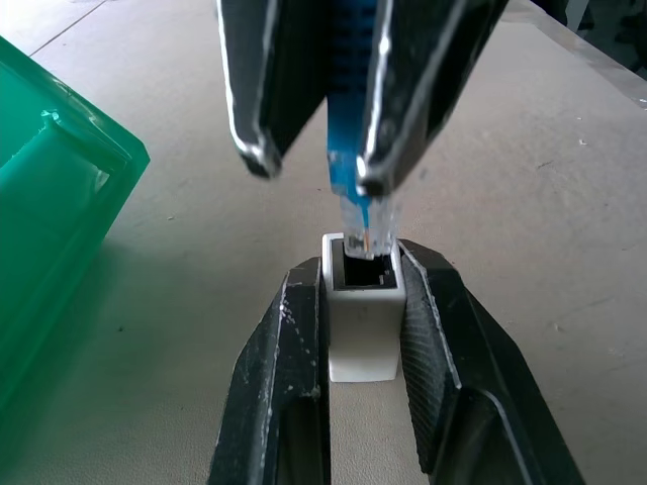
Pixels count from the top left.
Q: For this image, determine the depth of the white coupler at pixel (362,333). Give it in meters.
A: about 0.090 m
Q: Which has the larger depth value, the spot at pixel (478,274) or the spot at pixel (521,114)?
A: the spot at pixel (521,114)
Q: I'm wondering how far the spot at pixel (10,408) is from the white coupler at pixel (362,333). Give it in meters.
A: about 0.097 m
Q: Compare the depth of the spot at pixel (92,207) and the spot at pixel (142,453); which is closer to the camera?
A: the spot at pixel (142,453)
Q: What's the depth to the spot at pixel (582,234) (meters)?
A: about 0.141 m
